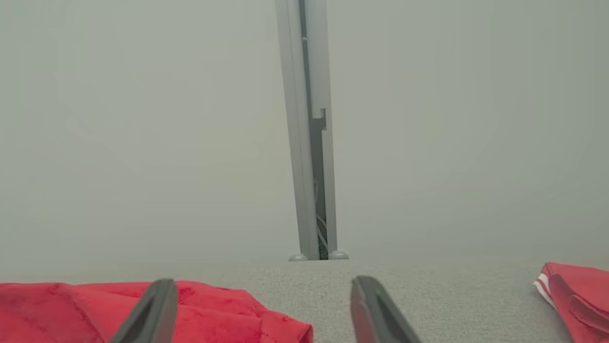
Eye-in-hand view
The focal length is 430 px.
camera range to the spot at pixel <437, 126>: 73.6 cm
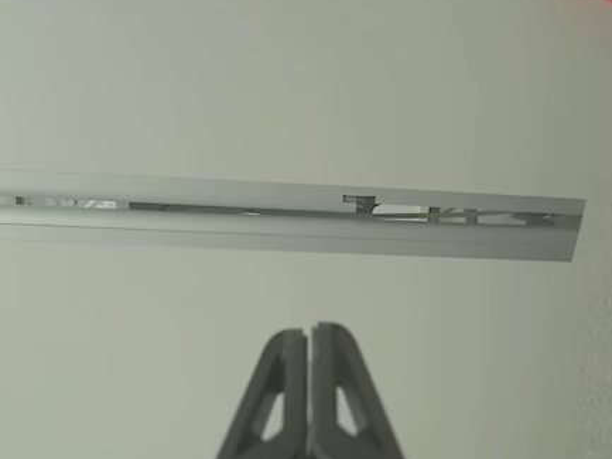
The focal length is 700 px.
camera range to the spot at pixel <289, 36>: 68.8 cm
